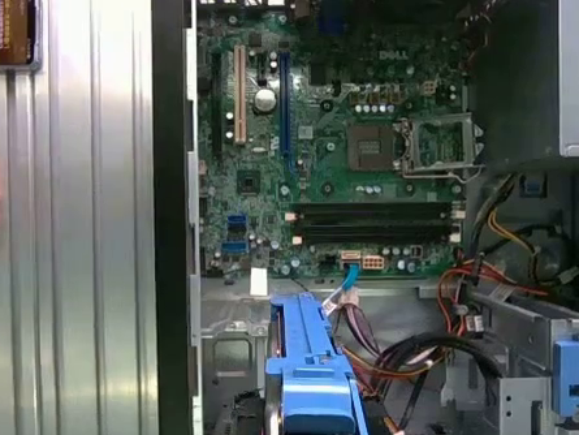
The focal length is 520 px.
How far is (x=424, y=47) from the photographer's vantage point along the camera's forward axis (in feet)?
1.580

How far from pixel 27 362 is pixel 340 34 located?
0.432 metres

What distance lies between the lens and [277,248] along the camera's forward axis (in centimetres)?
47.9

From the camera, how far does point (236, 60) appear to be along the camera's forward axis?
0.476 metres

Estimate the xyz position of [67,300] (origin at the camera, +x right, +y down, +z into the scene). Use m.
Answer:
(-0.218, 0.081, 0.493)

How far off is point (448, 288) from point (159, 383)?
28.0cm

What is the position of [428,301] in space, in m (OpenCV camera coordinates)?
(0.130, 0.079, 0.486)

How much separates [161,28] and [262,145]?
0.575 feet

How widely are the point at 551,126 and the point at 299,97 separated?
0.703 ft

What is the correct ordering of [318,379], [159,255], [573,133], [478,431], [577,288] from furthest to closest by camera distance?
[577,288]
[478,431]
[573,133]
[159,255]
[318,379]

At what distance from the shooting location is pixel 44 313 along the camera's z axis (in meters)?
0.491

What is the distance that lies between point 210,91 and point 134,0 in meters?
0.122

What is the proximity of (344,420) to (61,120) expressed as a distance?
0.467m

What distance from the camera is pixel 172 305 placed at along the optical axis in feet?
1.062

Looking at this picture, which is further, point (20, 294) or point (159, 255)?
point (20, 294)

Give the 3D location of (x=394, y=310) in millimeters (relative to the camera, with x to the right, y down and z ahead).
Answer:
(98, 87, 484)

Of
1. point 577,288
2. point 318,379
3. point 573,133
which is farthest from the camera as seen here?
point 577,288

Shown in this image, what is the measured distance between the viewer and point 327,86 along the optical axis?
0.480m

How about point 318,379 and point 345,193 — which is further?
point 345,193

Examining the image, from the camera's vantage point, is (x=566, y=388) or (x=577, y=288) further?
(x=577, y=288)

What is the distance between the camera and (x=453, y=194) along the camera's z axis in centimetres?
48.2

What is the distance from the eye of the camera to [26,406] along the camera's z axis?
0.490m

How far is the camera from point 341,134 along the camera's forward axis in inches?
18.97
